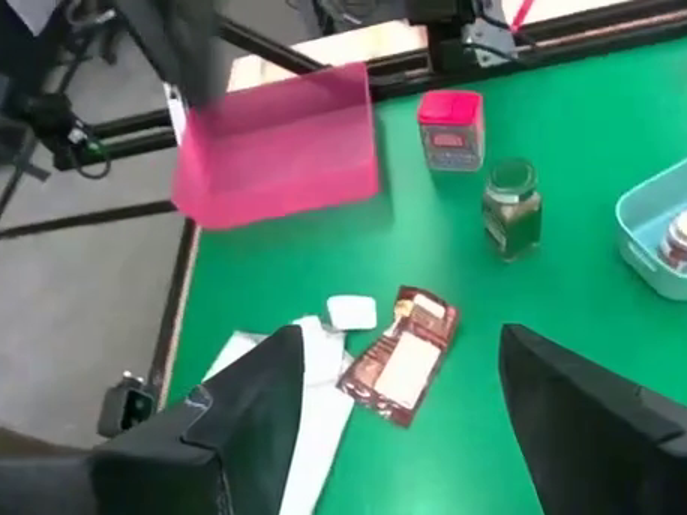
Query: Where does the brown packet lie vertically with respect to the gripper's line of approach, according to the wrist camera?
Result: down: 7.9 inches
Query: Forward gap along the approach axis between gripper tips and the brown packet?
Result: 11.7 inches
